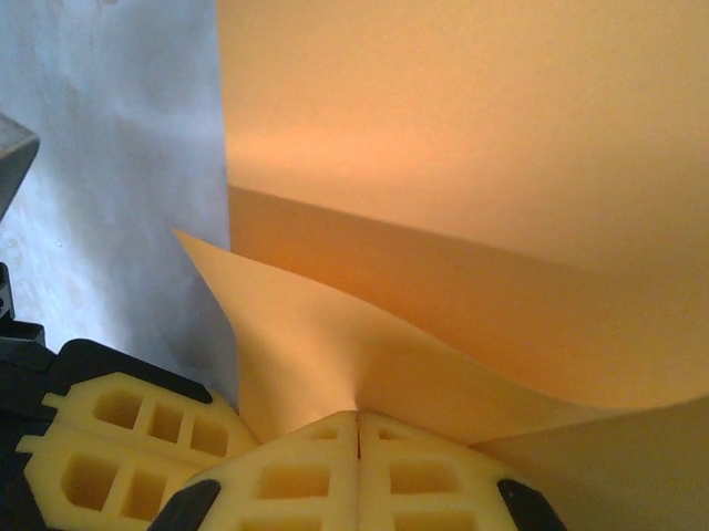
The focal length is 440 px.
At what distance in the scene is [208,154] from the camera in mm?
106

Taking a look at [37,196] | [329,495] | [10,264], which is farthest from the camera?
[10,264]

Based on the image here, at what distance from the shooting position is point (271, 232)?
0.098m

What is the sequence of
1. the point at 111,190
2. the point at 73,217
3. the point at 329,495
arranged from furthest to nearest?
the point at 73,217, the point at 111,190, the point at 329,495

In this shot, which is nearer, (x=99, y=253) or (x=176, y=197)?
(x=176, y=197)

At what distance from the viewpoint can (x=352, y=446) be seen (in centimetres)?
7.4

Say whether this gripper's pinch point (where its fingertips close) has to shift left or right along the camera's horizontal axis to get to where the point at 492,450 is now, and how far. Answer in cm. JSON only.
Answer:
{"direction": "right", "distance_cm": 2.3}

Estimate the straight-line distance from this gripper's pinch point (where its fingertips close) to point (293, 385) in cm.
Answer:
2.1

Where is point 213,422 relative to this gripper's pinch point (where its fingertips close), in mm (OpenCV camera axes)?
(-39, 6, 24)

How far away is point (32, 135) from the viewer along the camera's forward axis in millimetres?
70

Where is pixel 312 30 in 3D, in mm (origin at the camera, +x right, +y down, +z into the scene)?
(-8, -43, 78)

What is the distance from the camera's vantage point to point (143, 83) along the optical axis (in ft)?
0.385

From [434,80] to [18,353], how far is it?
0.106 m

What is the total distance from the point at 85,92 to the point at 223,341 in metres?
0.094

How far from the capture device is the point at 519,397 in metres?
0.068

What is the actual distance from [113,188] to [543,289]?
138 mm

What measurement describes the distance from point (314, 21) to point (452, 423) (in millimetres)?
76

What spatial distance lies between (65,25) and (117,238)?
2.72 inches

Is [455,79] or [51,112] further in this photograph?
[51,112]

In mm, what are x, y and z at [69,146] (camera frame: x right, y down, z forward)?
(-105, -46, 159)

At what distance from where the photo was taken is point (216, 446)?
0.118 m

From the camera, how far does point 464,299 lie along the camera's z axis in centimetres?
7.2

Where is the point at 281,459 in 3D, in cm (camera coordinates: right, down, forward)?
(-1.2, 3.1, 7.1)

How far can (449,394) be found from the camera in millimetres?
75

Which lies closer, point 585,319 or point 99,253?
point 585,319

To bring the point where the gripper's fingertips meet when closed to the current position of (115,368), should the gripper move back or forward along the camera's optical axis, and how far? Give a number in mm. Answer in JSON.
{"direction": "forward", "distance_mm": 18}

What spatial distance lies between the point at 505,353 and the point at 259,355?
0.207 ft
